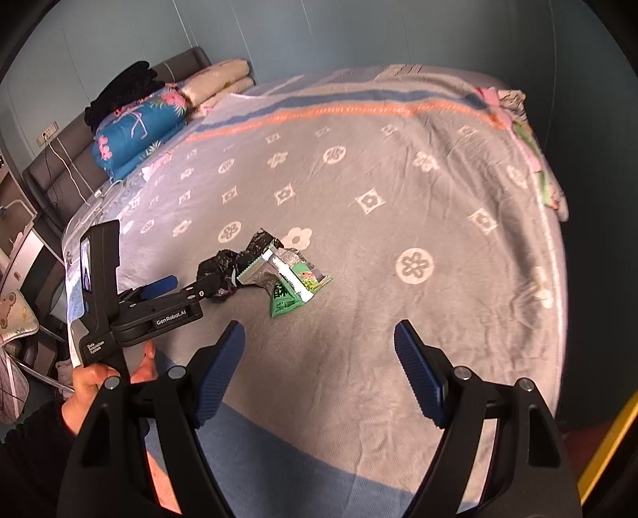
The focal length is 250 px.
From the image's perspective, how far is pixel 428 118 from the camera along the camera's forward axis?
1.339 ft

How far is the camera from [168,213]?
0.503 m

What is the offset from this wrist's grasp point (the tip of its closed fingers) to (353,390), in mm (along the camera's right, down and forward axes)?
(28, 82, 66)

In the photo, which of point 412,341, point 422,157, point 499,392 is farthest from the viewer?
point 422,157

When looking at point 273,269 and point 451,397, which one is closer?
point 451,397

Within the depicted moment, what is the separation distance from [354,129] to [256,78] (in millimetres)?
1750

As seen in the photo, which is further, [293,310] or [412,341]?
[293,310]

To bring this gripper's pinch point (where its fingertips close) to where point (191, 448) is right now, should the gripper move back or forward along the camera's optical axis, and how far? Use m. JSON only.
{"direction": "back", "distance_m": 0.085}

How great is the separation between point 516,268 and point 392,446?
0.731ft

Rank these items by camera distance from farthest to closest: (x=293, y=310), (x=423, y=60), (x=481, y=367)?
(x=423, y=60), (x=293, y=310), (x=481, y=367)

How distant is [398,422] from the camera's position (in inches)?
6.49

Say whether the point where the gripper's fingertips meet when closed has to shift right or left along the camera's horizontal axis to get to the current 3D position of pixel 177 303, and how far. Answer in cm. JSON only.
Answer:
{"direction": "left", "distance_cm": 12.2}

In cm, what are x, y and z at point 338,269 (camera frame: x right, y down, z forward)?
(2.1, 1.4, 28.4)

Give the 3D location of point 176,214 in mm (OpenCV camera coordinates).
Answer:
(-326, -98, 484)

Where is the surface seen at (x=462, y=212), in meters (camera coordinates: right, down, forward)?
(0.185, -0.060, 0.277)

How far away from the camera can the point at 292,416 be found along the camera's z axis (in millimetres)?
190

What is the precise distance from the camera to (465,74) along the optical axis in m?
0.787

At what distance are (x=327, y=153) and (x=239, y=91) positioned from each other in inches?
63.39

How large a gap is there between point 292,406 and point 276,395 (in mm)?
20

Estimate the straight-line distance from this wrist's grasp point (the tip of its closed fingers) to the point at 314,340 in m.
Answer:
0.118

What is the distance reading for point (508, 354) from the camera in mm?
164

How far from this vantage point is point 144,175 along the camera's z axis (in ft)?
2.317

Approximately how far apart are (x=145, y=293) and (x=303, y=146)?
39.8 centimetres

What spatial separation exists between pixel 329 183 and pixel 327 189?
1.4cm

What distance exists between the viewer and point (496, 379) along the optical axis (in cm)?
15.5

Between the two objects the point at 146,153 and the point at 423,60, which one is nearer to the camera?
the point at 423,60

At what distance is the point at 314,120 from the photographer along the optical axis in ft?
1.764
